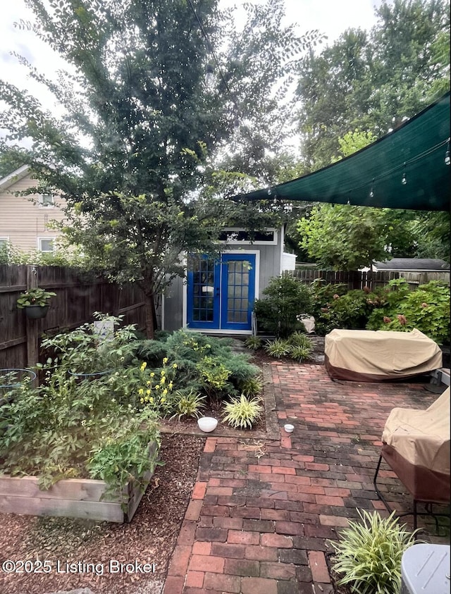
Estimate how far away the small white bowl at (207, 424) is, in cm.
302.1
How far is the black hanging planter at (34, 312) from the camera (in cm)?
325.6
